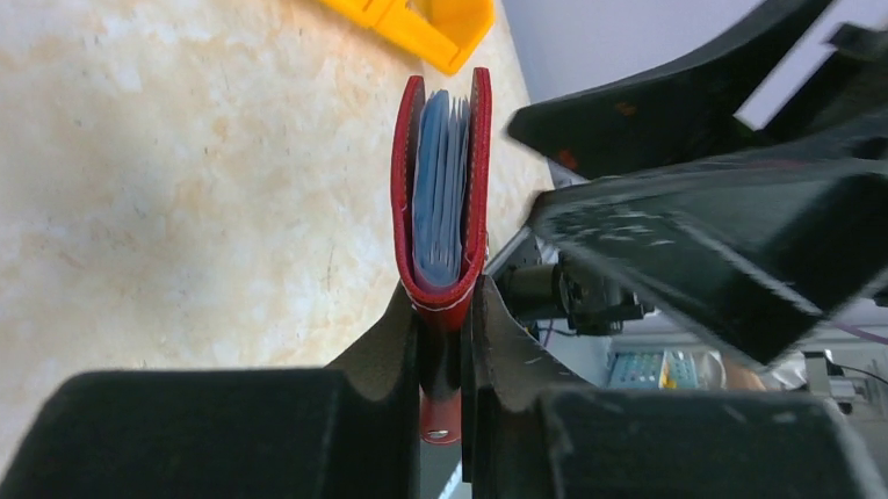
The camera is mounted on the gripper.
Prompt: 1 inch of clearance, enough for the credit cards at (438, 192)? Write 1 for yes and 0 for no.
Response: 1

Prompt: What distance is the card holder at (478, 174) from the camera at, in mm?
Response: 111 millimetres

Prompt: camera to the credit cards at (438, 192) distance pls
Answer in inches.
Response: 4.3 inches

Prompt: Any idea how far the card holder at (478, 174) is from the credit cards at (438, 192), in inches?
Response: 0.4 inches

